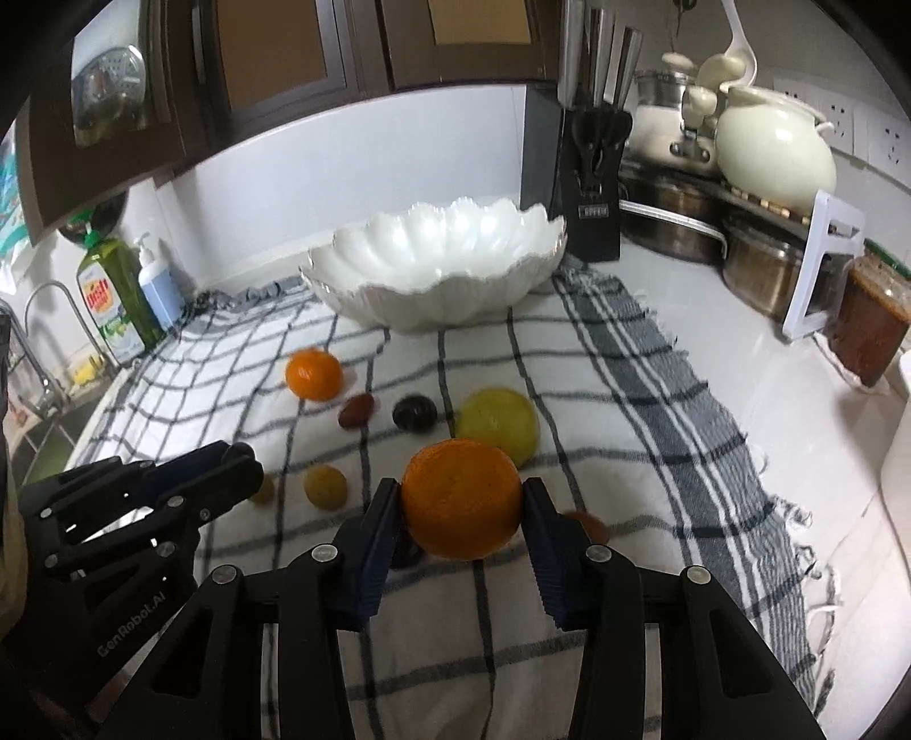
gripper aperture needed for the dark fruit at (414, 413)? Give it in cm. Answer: 3.0 cm
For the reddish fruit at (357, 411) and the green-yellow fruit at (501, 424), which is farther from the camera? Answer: the reddish fruit
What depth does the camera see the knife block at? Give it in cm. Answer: 34.4 cm
